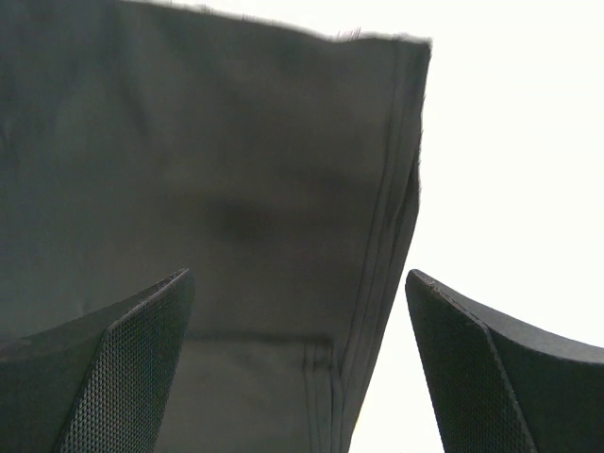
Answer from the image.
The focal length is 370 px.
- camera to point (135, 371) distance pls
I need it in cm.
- That's 9.8 centimetres.
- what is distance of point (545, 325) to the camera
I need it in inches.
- Roughly 9.0 inches.
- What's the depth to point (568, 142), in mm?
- 203 millimetres.
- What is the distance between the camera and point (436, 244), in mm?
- Maybe 220 millimetres.
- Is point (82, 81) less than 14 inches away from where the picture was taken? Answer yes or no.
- yes
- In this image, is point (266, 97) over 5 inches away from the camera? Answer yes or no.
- yes
